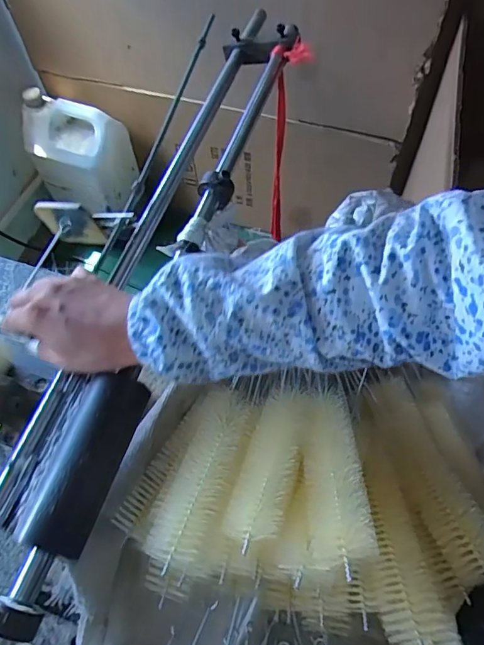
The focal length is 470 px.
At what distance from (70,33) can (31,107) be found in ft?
0.580

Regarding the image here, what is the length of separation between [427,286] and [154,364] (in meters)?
0.178

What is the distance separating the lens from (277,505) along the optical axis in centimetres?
27.3

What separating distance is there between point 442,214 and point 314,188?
2.713 feet

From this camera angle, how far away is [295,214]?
3.714 feet

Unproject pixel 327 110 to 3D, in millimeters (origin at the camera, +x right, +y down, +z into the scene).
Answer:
(163, -402, 896)

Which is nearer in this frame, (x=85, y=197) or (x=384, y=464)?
(x=384, y=464)

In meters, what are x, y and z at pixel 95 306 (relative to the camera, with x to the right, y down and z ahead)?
(-0.101, -0.011, 0.327)

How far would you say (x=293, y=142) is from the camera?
0.977 metres

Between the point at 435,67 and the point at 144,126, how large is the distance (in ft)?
2.032

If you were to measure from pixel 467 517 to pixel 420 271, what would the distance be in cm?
15.7

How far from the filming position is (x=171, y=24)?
2.942 ft

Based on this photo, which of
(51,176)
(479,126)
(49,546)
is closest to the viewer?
(49,546)

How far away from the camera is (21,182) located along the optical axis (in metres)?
1.161

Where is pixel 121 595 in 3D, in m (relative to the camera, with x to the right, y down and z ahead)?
(-0.092, 0.209, 0.361)

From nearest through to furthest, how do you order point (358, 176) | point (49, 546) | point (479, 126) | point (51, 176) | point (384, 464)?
1. point (49, 546)
2. point (384, 464)
3. point (479, 126)
4. point (358, 176)
5. point (51, 176)

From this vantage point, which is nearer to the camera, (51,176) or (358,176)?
(358,176)

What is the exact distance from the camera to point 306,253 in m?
0.312

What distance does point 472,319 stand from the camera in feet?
0.824

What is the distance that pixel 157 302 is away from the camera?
0.999 feet

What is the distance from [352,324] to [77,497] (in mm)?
209

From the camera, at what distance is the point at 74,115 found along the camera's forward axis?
39.06 inches
